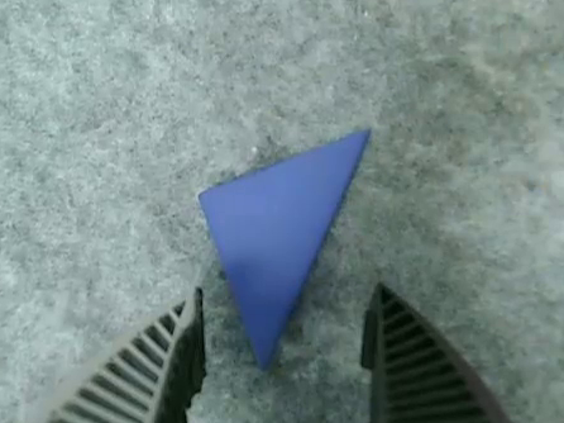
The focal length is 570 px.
I'd like the distance from the camera to the blue triangle at (278, 228). Close to 4.9 inches.
dist the surface at (290, 94) to the blue triangle at (278, 228)? Around 1.3 inches.
How far from the camera would you say the surface at (77, 175) is? About 5.3 inches.
